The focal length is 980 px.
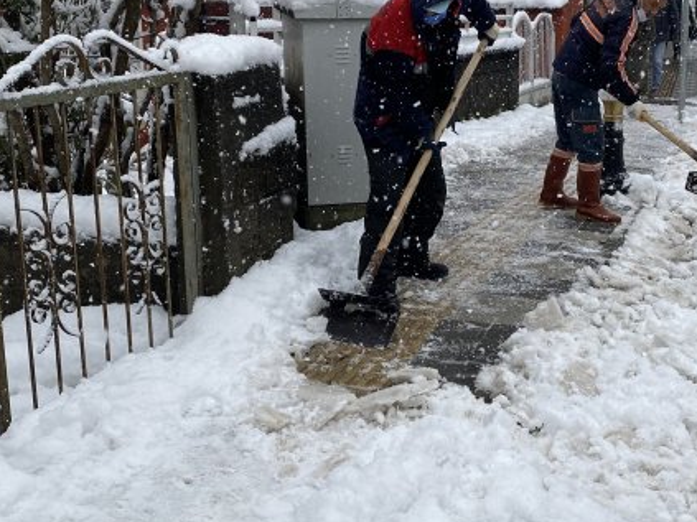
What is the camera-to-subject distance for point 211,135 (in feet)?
15.3

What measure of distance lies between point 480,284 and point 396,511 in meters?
2.36

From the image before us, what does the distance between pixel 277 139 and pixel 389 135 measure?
2.19 ft

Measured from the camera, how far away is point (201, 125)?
4665mm

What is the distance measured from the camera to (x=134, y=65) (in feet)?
18.2

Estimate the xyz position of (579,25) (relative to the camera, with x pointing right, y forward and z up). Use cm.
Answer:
(164, 680, 167)

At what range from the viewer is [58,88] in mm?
3794

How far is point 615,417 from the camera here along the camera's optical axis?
3.77 m

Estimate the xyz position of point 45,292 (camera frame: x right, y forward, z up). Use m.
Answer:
(-1.43, 4.89, -0.14)

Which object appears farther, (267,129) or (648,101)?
(648,101)

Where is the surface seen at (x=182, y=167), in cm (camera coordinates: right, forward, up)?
(-76, 462, 43)

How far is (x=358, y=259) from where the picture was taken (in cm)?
551

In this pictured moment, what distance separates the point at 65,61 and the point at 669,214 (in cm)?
454

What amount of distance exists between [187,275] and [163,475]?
145 centimetres

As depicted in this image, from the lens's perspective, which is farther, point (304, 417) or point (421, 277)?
point (421, 277)

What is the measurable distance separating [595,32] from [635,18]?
11.1 inches

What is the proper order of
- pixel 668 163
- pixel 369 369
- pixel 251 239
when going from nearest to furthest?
pixel 369 369, pixel 251 239, pixel 668 163

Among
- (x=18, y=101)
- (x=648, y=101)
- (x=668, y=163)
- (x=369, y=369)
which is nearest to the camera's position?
(x=18, y=101)

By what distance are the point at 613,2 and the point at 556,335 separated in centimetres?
307

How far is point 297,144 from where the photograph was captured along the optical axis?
5.85 meters

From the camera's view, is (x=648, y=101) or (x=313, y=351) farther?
(x=648, y=101)

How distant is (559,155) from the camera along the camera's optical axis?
7.12 m

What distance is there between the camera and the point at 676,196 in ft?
24.5
